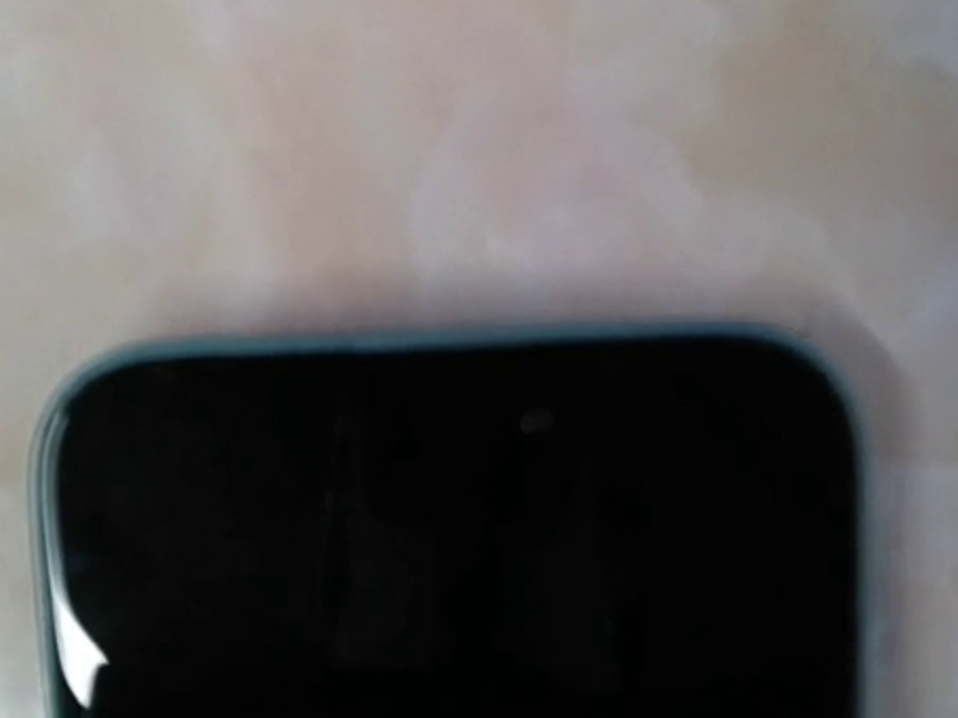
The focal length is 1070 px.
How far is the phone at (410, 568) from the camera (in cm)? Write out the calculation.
Physical size ≈ 7.4 cm
Endpoints: (39, 569), (860, 567)
Size in pixels = sqrt((860 - 39)^2 + (569 - 567)^2) = 821 px
Depth = focal length * physical size / size in pixels = 1070 * 7.4 / 821 = 9.6 cm
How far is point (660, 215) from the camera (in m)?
0.100
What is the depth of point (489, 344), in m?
0.092
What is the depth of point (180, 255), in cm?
9.8
